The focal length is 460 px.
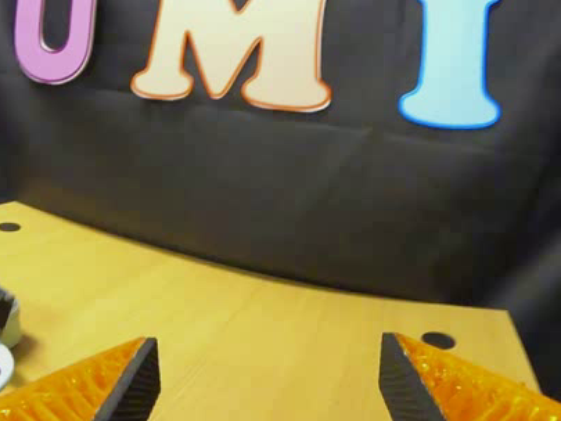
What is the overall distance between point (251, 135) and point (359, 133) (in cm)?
19.3

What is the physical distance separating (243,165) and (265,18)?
1.009 ft

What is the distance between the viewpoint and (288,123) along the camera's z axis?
2.509ft

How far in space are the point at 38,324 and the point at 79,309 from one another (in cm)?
7.6

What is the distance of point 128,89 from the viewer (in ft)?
2.599

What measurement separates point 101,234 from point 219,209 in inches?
10.56

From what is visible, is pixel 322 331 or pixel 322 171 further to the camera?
pixel 322 171

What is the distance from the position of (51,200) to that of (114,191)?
0.175 m

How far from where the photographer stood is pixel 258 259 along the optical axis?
847 mm

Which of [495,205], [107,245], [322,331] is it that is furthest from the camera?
[107,245]

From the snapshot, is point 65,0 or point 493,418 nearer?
point 493,418

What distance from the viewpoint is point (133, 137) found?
2.701ft

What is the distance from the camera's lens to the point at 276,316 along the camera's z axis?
2.263ft

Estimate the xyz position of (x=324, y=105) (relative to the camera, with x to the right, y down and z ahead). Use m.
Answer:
(0.078, -0.205, 0.746)

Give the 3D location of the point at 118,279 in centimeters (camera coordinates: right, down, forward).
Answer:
(-27.3, 14.0, 71.4)

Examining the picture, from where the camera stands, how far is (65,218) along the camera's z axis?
0.911 m

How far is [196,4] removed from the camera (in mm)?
727

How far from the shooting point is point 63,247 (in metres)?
0.774

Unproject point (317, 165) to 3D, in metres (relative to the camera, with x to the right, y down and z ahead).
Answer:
(0.066, -0.089, 0.774)

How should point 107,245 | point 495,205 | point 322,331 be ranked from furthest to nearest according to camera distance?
1. point 107,245
2. point 495,205
3. point 322,331

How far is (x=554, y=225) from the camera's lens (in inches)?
29.06

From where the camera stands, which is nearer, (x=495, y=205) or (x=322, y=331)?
(x=322, y=331)

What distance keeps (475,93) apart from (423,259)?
13.85 inches
